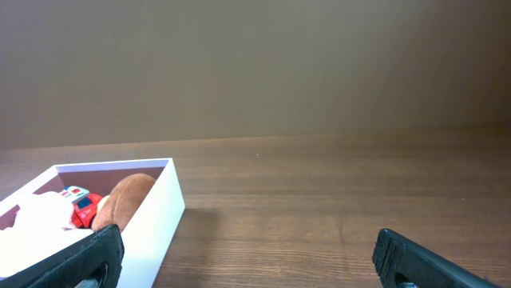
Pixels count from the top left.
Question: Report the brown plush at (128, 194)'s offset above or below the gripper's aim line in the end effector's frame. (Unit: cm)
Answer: The TCP, moving up or down in the tool frame to center on the brown plush at (128, 194), needs to go 11.6 cm down.

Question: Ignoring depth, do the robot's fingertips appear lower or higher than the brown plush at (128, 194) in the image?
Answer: The robot's fingertips are lower in the image.

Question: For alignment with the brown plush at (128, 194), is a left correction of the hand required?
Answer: Yes.

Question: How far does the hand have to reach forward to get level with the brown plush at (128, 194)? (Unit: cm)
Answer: Projected onto the approach axis, the distance from the fingertips to the brown plush at (128, 194) comes to 18.6 cm.

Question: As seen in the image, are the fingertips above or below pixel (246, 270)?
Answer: In the image, the fingertips are above pixel (246, 270).

